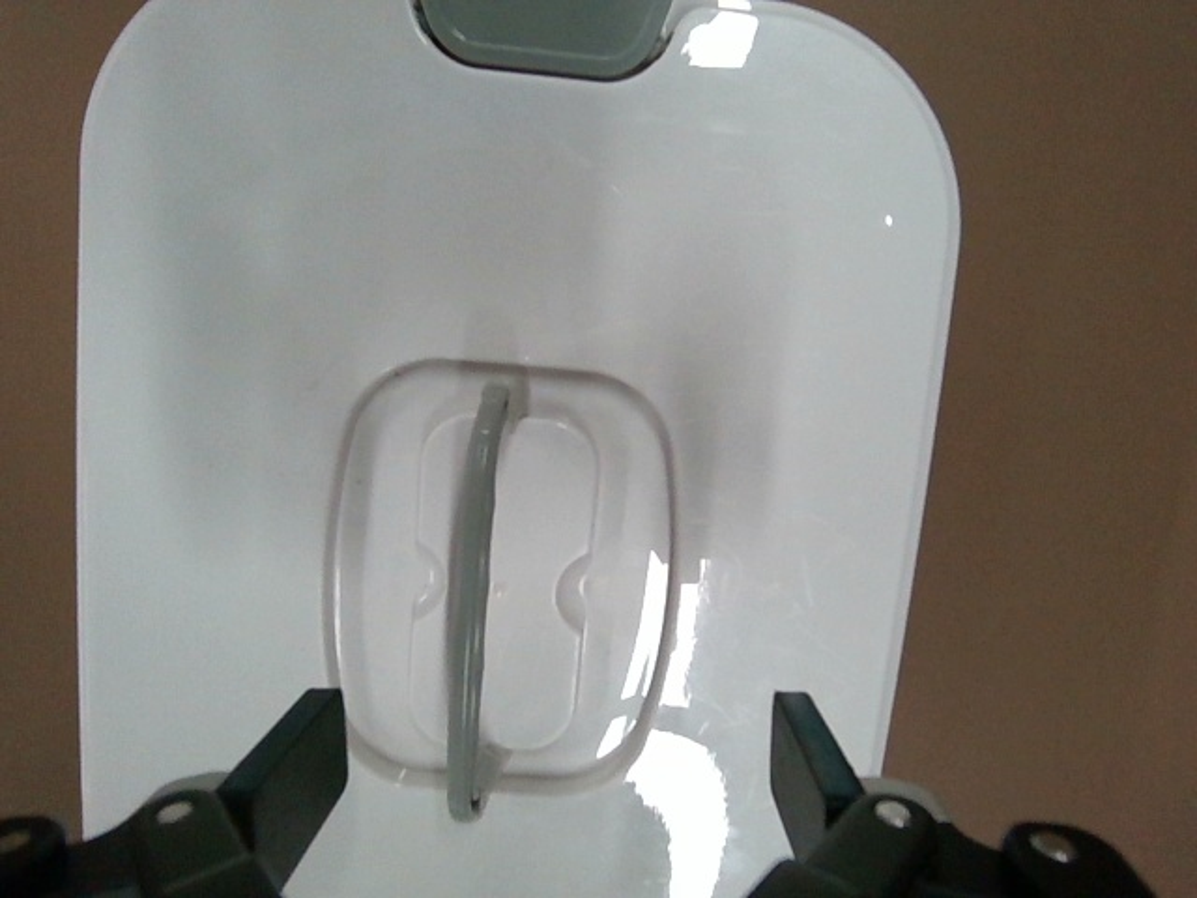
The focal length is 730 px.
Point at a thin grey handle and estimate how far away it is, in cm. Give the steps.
Location: (475, 500)
Edge pixels: (465, 820), (483, 390)
Size in pixels = √((483 − 465)² + (820 − 390)²) = 430 px
Real size ≈ 12.0 cm
Depth = focal length × real size / size in pixels = 730 × 12.0 / 430 = 20.4 cm
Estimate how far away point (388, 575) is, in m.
0.202
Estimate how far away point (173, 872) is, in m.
0.089
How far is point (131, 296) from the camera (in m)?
0.187
